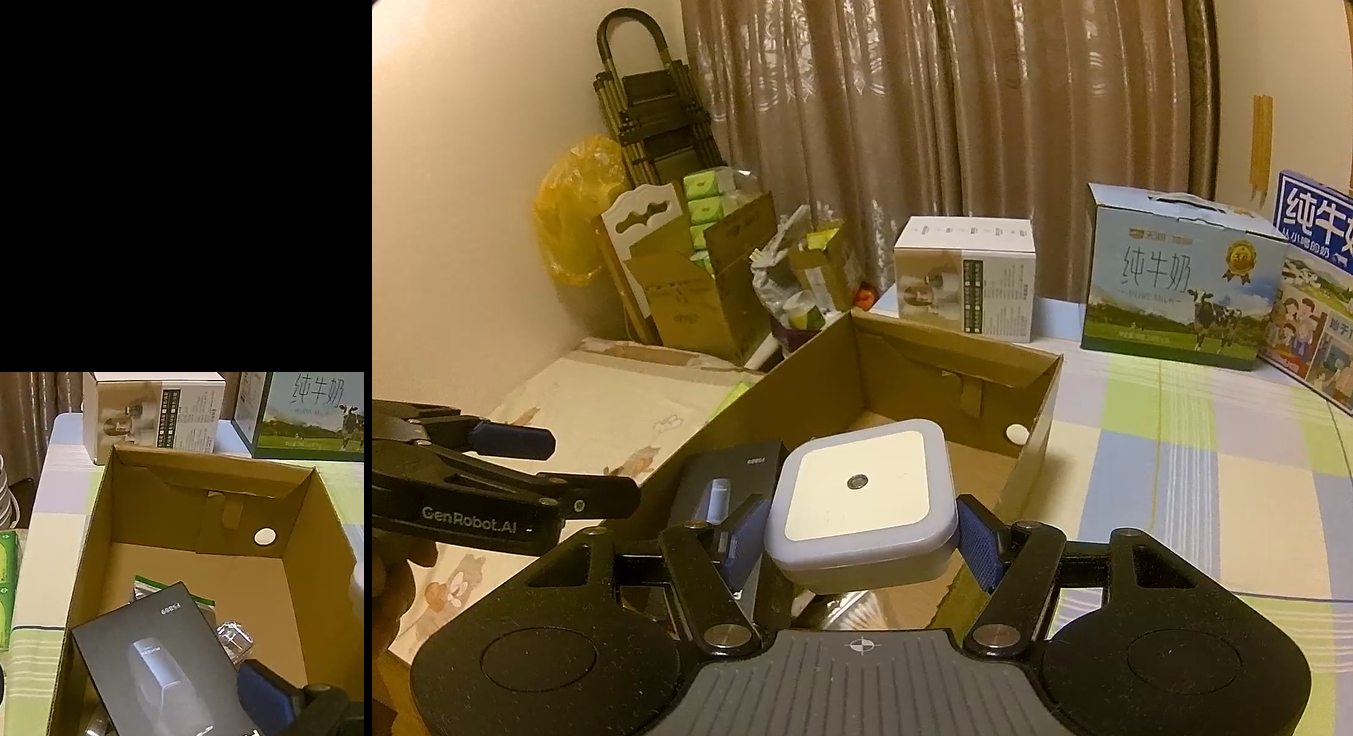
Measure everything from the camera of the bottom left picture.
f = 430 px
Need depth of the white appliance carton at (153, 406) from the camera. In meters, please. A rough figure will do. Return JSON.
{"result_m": 0.56}
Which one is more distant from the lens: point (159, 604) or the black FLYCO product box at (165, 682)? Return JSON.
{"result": "point (159, 604)"}
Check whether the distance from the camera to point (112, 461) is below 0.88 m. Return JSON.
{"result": true}
